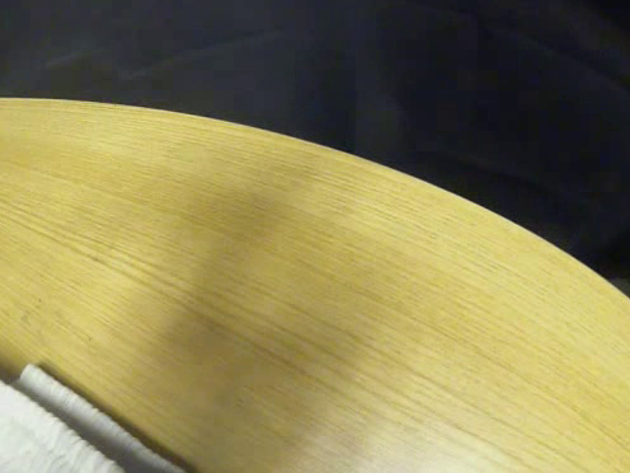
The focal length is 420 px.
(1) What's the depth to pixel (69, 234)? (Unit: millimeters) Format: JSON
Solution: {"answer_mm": 197}
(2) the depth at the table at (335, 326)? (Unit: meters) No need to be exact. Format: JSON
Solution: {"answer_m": 0.17}
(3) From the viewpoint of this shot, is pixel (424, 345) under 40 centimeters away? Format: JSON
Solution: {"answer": true}
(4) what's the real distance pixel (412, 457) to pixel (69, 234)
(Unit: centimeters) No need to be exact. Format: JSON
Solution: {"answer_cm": 21}
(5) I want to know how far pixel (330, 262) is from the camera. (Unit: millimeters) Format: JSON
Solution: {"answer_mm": 193}
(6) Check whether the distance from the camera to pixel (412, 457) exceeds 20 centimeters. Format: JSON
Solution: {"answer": false}
